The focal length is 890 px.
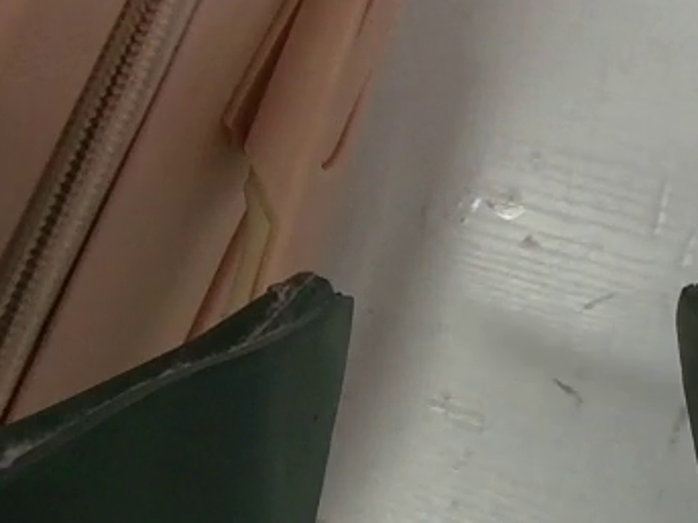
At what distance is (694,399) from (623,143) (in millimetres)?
112

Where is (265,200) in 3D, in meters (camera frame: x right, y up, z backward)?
(-0.015, 0.012, -0.179)

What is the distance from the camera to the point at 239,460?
0.10 metres

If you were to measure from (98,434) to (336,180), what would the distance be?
4.68 inches

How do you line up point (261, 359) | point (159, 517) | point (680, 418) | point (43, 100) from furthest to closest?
point (680, 418) > point (43, 100) > point (261, 359) > point (159, 517)

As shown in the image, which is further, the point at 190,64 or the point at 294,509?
the point at 190,64

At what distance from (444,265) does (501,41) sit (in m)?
0.06

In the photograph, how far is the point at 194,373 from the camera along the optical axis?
0.10m

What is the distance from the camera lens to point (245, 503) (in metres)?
0.10

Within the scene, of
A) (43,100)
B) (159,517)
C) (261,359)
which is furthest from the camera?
(43,100)

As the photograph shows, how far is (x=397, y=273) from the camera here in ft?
0.81

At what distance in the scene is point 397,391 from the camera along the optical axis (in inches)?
9.62

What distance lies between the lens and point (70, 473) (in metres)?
0.07

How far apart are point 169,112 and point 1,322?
4.1cm

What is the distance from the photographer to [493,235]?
237mm

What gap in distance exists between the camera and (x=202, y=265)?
18.4 centimetres

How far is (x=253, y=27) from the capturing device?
0.16 m

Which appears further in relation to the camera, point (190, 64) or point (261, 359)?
point (190, 64)

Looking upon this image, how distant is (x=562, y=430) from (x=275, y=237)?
95 mm

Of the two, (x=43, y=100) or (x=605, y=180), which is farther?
(x=605, y=180)

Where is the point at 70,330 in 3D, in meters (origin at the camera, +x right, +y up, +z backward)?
(-0.043, -0.011, -0.155)

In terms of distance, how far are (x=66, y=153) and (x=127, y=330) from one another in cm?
4.2

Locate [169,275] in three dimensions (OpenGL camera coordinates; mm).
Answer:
(-32, -2, -175)
